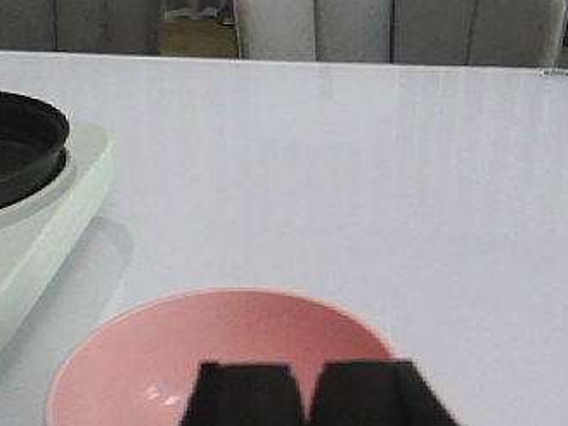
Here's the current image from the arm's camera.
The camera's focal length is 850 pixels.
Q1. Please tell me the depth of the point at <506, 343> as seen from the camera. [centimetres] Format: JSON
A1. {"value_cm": 45.2}

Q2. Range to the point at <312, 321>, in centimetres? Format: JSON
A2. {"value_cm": 36.2}

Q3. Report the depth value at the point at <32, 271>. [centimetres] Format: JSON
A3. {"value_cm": 41.6}

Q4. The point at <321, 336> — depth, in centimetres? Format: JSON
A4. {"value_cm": 35.8}

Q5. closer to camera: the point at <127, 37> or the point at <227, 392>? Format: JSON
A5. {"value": "point at <227, 392>"}

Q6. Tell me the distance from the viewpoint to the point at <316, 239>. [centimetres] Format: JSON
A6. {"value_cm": 55.5}

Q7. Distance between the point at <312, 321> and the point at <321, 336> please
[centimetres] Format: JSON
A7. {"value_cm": 0.8}

